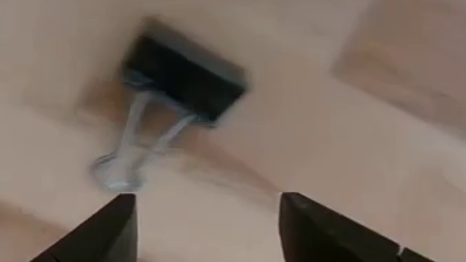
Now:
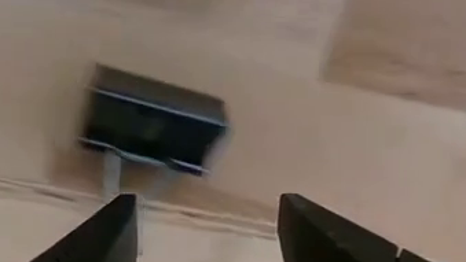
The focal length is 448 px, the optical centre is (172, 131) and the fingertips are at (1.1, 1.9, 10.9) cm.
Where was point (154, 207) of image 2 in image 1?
[162, 152]
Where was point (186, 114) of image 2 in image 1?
[215, 73]
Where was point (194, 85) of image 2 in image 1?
[225, 52]
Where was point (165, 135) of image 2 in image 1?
[191, 88]
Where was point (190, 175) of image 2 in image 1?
[202, 127]
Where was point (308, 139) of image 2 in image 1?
[307, 121]
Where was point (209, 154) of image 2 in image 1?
[224, 114]
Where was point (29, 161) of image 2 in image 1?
[68, 86]
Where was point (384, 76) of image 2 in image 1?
[382, 83]
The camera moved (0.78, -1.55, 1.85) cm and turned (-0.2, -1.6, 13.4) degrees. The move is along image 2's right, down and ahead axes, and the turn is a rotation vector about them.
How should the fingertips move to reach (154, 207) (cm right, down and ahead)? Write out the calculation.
Match in image 1: (162, 152)
Lens distortion: small
With the camera's turn undone = (162, 152) rotated by (0.2, 1.6, -13.4) degrees = (179, 151)
Shift in y = 151 - 207 = -56 px
Pixels from centre = 151 - 131 = 20 px
Depth = (focal length * move down - pixels from centre * move ahead) / shift = (448 * (-1.55) - 20 * 1.85) / (-56) = (-694.4 - 37) / (-56) = -731.4 / (-56) = 13.1 cm
Right of the camera = (x - centre x) * depth / focal length = (154 - 172) * 13.1 / 448 = -0.5 cm
Down from the camera = (y - centre y) * depth / focal length = (207 - 131) * 13.1 / 448 = 2.2 cm
From the fingertips = (right, down, depth) - fingertips = (-0.5, 2.2, 13.1) - (1.1, 1.9, 10.9) = (-1.6, 0.3, 2.2) cm
Would the fingertips close on that exact spot? no
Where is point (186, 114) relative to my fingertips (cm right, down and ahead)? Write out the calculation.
Match in image 1: (215, 73)
Lens distortion: small
With the camera's turn undone = (215, 73) rotated by (0.2, 1.6, -13.4) degrees = (213, 61)
Shift in y = 61 - 114 = -53 px
Pixels from centre = 61 - 131 = -70 px
Depth = (focal length * move down - pixels from centre * move ahead) / shift = (448 * (-1.55) - (-70) * 1.85) / (-53) = (-694.4 - (-129.5)) / (-53) = -564.9 / (-53) = 10.7 cm
Right of the camera = (x - centre x) * depth / focal length = (186 - 172) * 10.7 / 448 = 0.3 cm
Down from the camera = (y - centre y) * depth / focal length = (114 - 131) * 10.7 / 448 = -0.4 cm
From the fingertips = (right, down, depth) - fingertips = (0.3, -0.4, 10.7) - (1.1, 1.9, 10.9) = (-0.8, -2.3, -0.2) cm
Would the fingertips close on that exact spot? no
